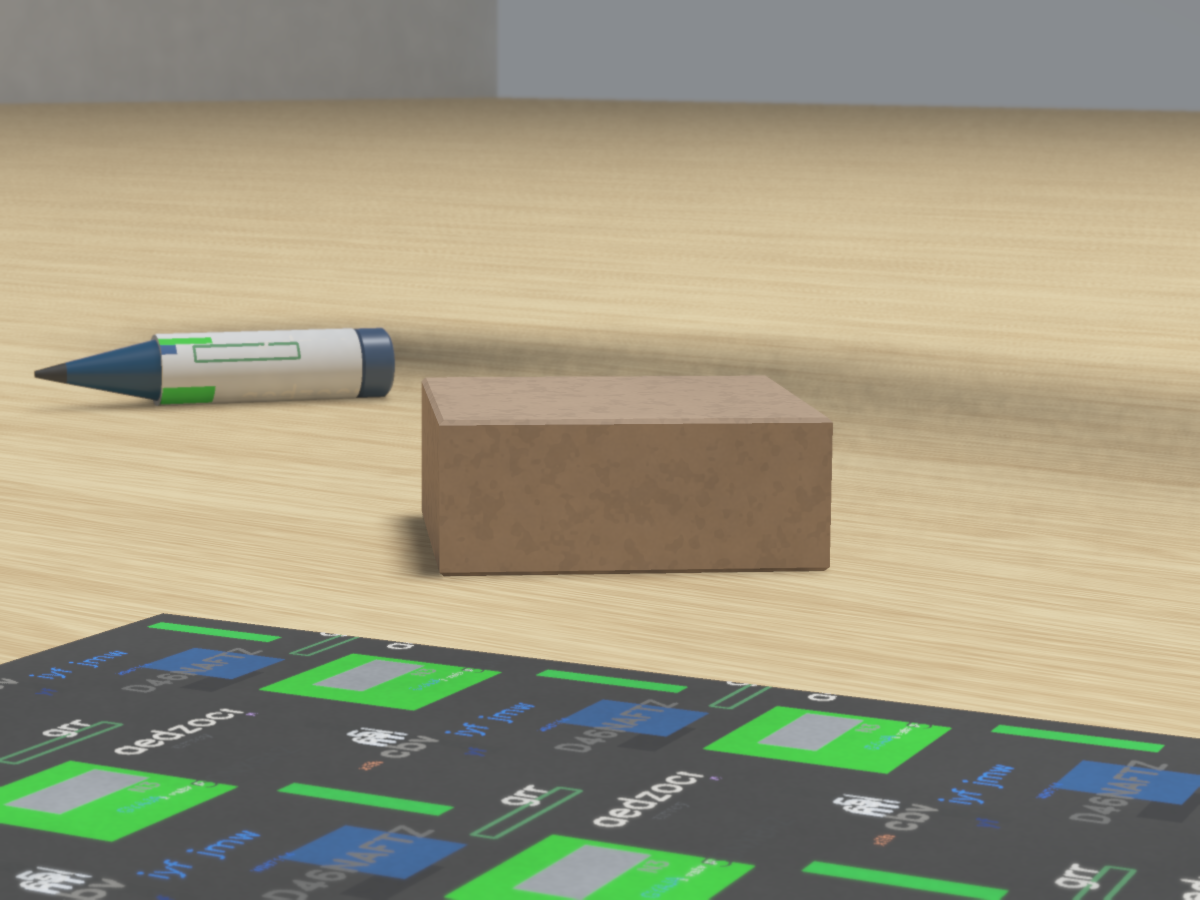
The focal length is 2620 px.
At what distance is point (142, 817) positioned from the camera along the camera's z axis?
0.26m

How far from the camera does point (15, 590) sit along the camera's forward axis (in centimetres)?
42.6

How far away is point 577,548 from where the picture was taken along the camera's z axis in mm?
442

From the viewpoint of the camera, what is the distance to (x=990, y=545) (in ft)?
1.55

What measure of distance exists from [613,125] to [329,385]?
2803mm

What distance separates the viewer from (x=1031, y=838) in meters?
0.26

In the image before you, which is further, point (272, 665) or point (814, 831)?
point (272, 665)

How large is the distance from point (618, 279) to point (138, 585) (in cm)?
61.8

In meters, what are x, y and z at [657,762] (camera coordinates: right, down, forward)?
(0.006, 0.034, 0.287)

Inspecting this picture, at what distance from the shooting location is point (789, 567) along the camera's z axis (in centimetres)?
44.7

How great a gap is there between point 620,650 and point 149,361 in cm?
28.5

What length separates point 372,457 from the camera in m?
0.57

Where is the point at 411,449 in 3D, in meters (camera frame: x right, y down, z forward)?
(-0.042, 0.000, 0.583)

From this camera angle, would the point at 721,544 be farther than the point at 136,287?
No

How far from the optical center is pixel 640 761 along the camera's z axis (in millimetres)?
287

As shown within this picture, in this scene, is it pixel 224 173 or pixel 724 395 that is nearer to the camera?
pixel 724 395

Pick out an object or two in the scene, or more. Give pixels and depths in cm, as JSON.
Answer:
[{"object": "marker", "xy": [240, 367], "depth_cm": 64.9}]

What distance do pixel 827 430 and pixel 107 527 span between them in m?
0.14
